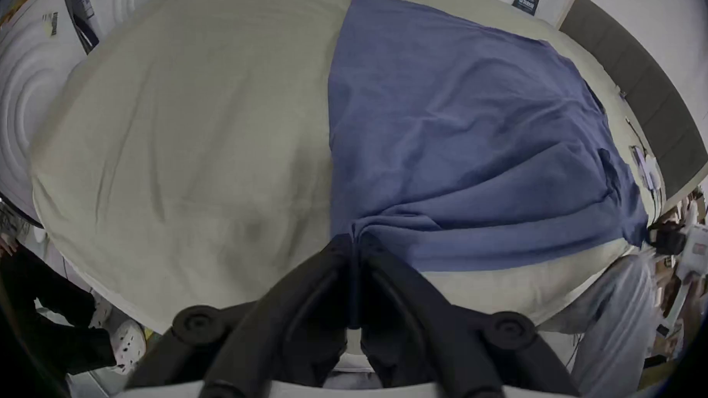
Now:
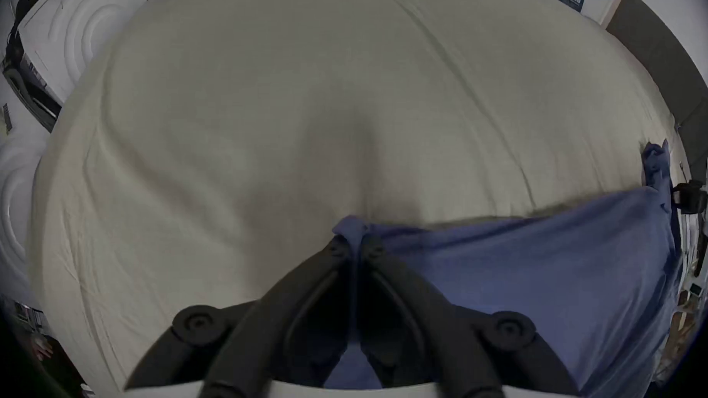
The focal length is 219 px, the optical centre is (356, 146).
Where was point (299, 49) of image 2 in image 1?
out of view
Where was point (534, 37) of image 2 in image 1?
[452, 5]
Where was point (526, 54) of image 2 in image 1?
[438, 8]
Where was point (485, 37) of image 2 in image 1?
[413, 0]
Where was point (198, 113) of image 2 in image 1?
[270, 6]
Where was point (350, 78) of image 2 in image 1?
[341, 2]
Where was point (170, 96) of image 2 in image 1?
[249, 3]
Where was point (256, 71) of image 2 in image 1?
out of view
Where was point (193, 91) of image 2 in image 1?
[265, 2]
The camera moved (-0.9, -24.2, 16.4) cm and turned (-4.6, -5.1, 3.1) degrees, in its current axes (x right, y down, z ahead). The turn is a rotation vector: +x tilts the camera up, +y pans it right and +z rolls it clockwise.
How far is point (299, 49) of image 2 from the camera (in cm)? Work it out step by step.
Same point in image 1: out of view, so can't triangulate
Estimated depth: about 18.5 cm
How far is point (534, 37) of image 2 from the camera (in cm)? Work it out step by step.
Same point in image 1: (452, 5)
Lens distortion: too large to triangulate
Estimated depth: about 23.5 cm
